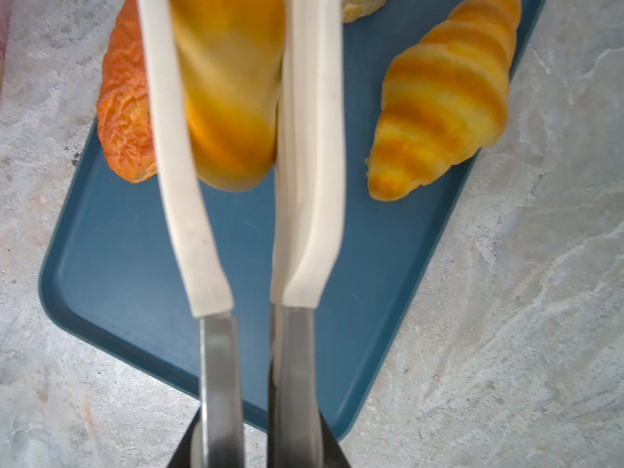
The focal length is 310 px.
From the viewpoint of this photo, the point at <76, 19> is 223 millimetres away.
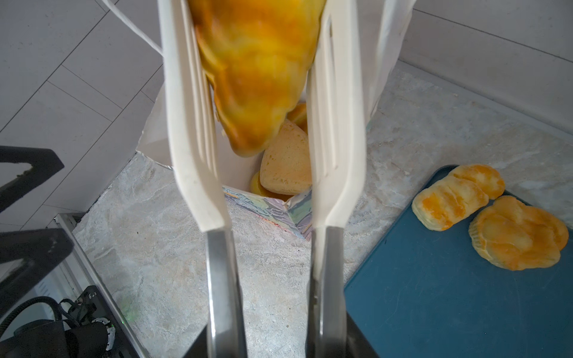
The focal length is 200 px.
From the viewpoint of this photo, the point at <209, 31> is 71 millimetres away.
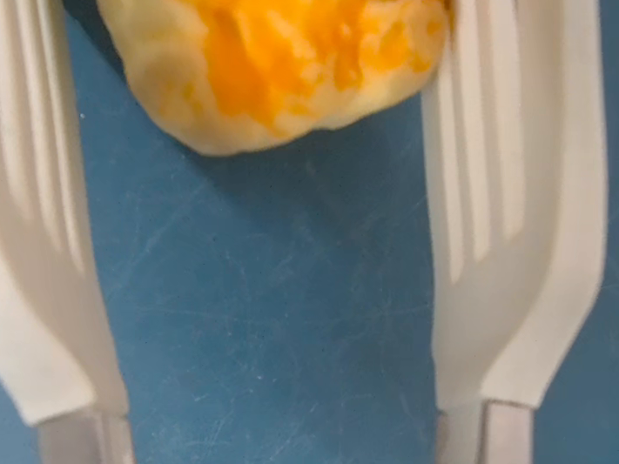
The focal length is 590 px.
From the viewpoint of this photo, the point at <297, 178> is 138 millimetres away.
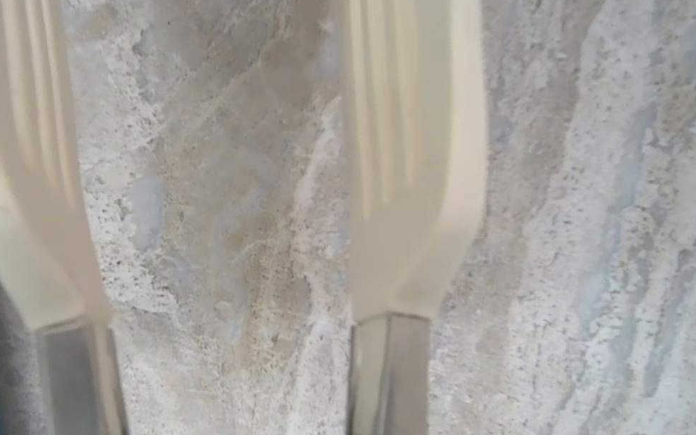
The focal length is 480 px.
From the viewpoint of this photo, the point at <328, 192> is 142 millimetres away.
